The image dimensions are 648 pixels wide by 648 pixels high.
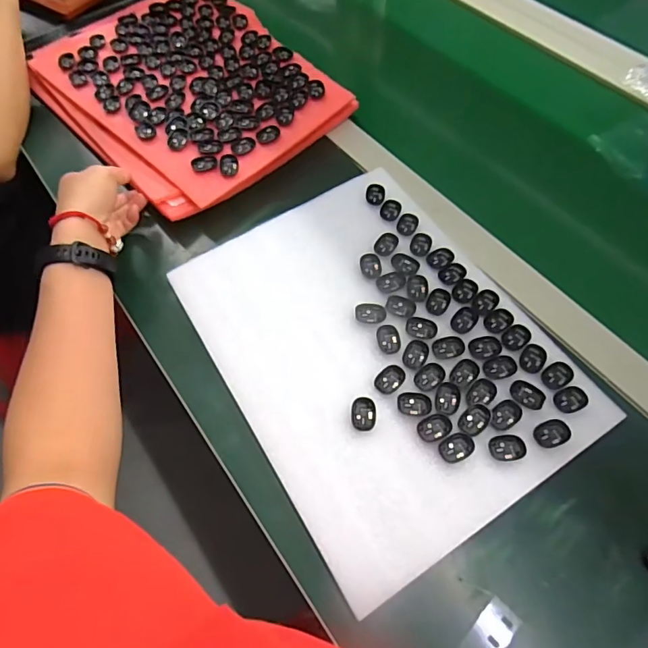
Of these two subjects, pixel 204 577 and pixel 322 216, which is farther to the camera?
pixel 204 577

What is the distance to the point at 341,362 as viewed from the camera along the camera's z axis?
1.343 feet

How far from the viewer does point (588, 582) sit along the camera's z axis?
334 mm

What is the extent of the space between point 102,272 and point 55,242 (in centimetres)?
4.2

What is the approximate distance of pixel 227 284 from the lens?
45.5cm

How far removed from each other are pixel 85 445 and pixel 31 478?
0.126ft

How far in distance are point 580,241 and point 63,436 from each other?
94.0 centimetres

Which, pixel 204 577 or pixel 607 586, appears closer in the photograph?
pixel 607 586

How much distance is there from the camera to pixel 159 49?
0.601m

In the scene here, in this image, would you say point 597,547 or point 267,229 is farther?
point 267,229

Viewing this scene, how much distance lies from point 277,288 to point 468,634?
315 mm

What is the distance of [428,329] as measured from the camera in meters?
0.416

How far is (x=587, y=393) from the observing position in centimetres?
38.2

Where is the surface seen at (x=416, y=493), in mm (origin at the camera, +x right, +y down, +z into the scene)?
(69, 127, 350)

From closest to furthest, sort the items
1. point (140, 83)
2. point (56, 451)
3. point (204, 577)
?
point (56, 451)
point (140, 83)
point (204, 577)

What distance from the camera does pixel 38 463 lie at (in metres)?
0.322

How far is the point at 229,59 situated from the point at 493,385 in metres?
0.498

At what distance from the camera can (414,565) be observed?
0.327 meters

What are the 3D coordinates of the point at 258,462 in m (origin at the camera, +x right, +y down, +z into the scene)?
(-0.052, 0.110, 0.372)

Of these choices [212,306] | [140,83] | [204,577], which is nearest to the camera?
[212,306]

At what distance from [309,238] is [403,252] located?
97mm

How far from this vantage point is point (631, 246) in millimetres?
814

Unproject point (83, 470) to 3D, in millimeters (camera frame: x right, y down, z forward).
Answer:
(-172, 105, 332)
